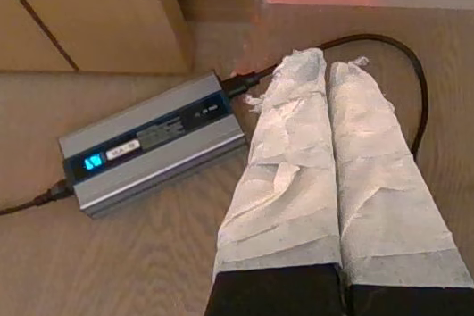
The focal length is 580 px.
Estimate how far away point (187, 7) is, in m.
0.866
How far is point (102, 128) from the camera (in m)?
0.764
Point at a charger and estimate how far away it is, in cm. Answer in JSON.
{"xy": [152, 145], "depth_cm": 74.9}
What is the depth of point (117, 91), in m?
0.845
